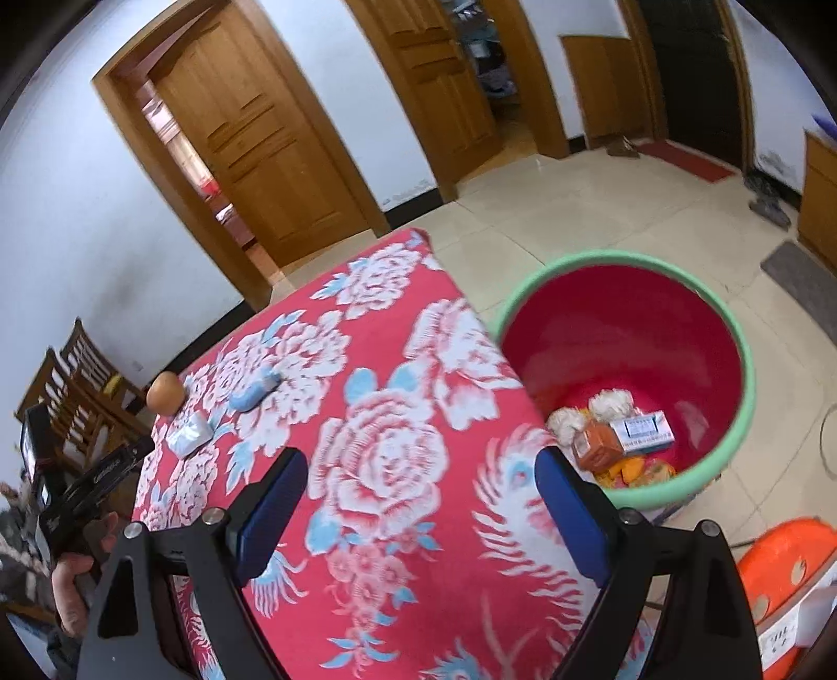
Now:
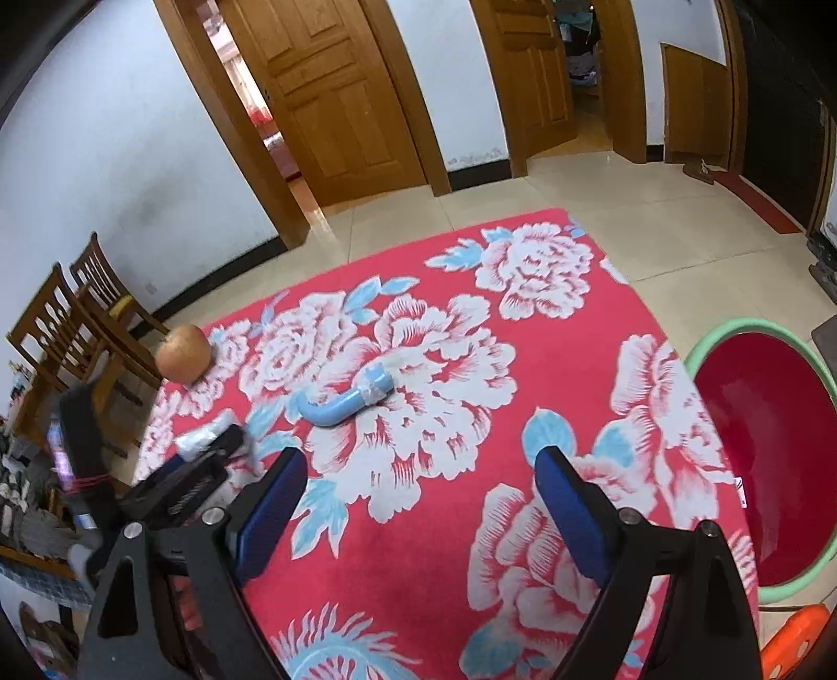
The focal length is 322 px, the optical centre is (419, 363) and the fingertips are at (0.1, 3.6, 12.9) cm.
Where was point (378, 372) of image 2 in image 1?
[268, 369]
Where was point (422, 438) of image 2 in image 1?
[293, 402]
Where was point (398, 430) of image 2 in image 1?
[282, 402]
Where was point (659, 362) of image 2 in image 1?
[448, 315]
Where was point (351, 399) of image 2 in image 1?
[256, 390]
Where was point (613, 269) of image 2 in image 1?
[432, 261]
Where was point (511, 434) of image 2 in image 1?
[339, 387]
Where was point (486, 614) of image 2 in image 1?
[318, 502]
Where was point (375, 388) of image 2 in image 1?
[267, 379]
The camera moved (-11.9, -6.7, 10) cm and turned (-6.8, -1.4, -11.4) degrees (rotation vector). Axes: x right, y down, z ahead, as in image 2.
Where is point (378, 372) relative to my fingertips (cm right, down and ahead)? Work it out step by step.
In image 1: (268, 369)
Lens distortion: too large to triangulate
Depth: about 21.3 cm
Right of the camera = (x - centre x) * depth / focal length = (378 - 419) * 21.3 / 322 = -2.7 cm
Down from the camera = (y - centre y) * depth / focal length = (372 - 363) * 21.3 / 322 = 0.6 cm
From the fingertips = (right, down, depth) - fingertips = (-2.7, 0.6, 21.3) - (0.1, 3.6, 12.9) = (-2.8, -3.0, 8.4) cm
If I closed now, would that point be between the fingertips? no
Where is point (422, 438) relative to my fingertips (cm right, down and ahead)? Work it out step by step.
In image 1: (293, 402)
Lens distortion: too large to triangulate
Depth: about 19.7 cm
Right of the camera = (x - centre x) * depth / focal length = (422 - 419) * 19.7 / 322 = 0.2 cm
Down from the camera = (y - centre y) * depth / focal length = (438 - 363) * 19.7 / 322 = 4.6 cm
From the fingertips = (right, down, depth) - fingertips = (0.2, 4.6, 19.7) - (0.1, 3.6, 12.9) = (0.1, 1.0, 6.8) cm
If I closed now, would that point be between the fingertips? no
